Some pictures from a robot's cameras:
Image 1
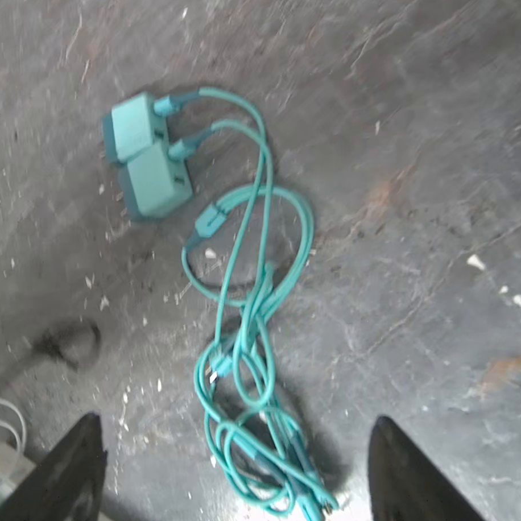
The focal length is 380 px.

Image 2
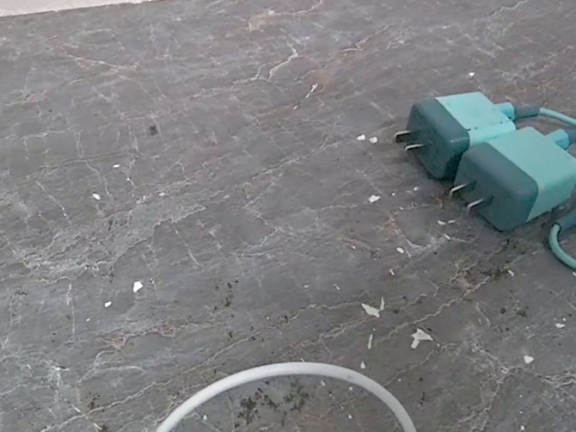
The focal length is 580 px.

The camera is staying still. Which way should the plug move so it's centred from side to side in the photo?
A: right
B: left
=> B
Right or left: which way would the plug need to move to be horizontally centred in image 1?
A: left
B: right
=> B
